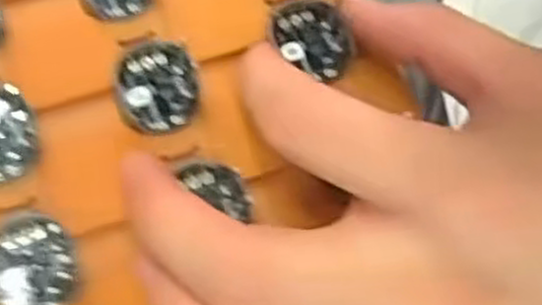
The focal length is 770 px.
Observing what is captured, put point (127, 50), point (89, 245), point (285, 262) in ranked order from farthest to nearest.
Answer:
point (127, 50), point (89, 245), point (285, 262)

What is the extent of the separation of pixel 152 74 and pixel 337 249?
8.1cm

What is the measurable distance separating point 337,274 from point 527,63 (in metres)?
0.087

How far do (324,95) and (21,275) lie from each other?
0.308ft

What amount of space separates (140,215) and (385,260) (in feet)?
0.198

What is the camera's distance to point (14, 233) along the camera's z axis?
0.676 ft

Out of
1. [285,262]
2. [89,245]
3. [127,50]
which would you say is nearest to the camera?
[285,262]

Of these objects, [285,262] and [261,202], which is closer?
[285,262]

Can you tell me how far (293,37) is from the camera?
245 millimetres

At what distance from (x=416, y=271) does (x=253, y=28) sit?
97mm

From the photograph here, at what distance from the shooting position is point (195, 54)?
0.239m

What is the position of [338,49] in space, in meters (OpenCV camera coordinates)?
(0.021, -0.032, 0.246)

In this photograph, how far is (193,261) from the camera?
7.39 inches

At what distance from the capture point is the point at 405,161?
19.1 cm

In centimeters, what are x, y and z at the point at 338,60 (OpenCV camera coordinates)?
(2.0, -2.9, 24.4)

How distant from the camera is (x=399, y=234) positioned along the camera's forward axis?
0.188m

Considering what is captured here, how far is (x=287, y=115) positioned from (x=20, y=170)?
0.078 metres

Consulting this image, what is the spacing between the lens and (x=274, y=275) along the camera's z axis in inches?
7.26

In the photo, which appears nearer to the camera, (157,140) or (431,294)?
(431,294)

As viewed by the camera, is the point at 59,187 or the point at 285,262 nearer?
the point at 285,262

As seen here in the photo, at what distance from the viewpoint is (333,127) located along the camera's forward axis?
197 mm

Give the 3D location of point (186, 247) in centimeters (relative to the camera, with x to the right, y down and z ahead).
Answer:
(-2.1, 2.3, 18.9)

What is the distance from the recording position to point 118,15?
0.776 feet
